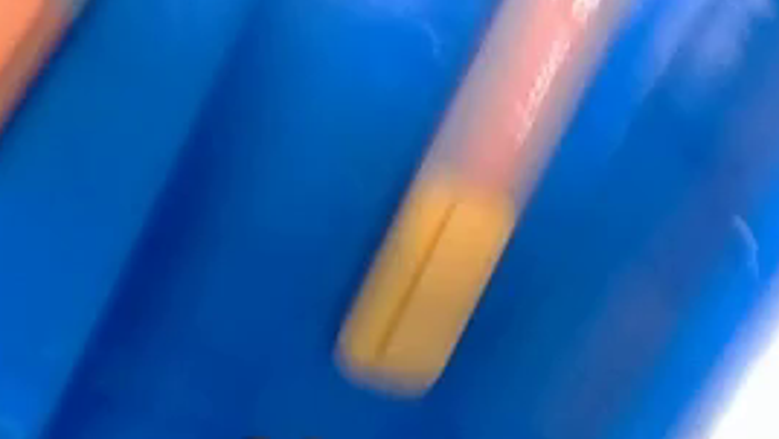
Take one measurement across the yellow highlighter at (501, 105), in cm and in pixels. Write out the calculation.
True size: about 2.3 cm
Endpoints: (460, 85), (562, 134)
Size in the image = sqrt((562 - 460)^2 + (134 - 85)^2) = 113 px
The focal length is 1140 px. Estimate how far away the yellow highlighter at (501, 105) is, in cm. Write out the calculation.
Depth = focal length * true size / size in the image = 1140 * 2.3 / 113 = 23.2 cm
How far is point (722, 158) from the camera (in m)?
0.19
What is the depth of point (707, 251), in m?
0.18
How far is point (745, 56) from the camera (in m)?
0.20
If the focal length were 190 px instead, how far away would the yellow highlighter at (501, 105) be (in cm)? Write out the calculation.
Depth = focal length * true size / size in the image = 190 * 2.3 / 113 = 3.9 cm
